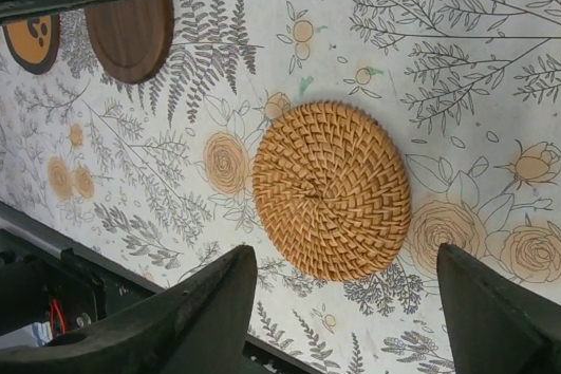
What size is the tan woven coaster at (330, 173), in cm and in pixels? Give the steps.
Physical span: about 9.5 cm
Edges: (312, 104), (351, 279)
Span in the image = sqrt((351 - 312)^2 + (279 - 104)^2) = 179 px
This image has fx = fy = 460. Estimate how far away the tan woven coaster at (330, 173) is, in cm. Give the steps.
Depth = focal length * physical span / span in the image = 460 * 9.5 / 179 = 24.4 cm
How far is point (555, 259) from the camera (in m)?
0.194
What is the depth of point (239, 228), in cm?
29.4
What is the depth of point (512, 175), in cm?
19.6
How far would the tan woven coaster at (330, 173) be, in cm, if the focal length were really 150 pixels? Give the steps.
Depth = focal length * physical span / span in the image = 150 * 9.5 / 179 = 8.0 cm
